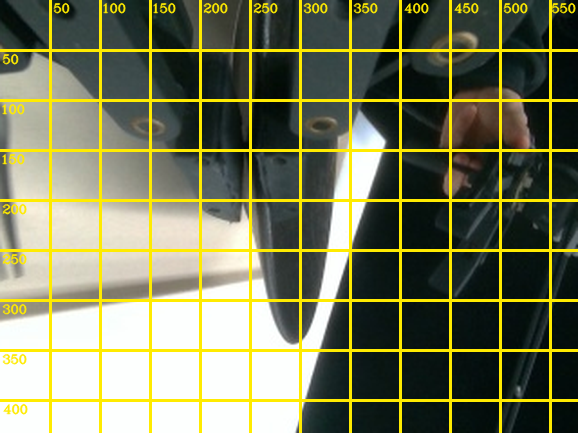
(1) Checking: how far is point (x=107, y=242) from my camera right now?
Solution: That's 19.8 centimeters.
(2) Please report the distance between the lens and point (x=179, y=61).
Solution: I'd estimate 7.2 centimeters.
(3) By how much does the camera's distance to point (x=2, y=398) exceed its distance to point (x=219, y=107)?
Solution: By about 10.0 centimeters.
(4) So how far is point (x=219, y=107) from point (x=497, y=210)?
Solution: Roughly 31.4 centimeters.
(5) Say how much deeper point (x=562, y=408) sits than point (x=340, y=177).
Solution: 60.3 centimeters farther.
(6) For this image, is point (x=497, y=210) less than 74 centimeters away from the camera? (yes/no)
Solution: Yes.
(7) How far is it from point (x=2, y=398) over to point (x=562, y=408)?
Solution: Somewhere around 133.5 centimeters.
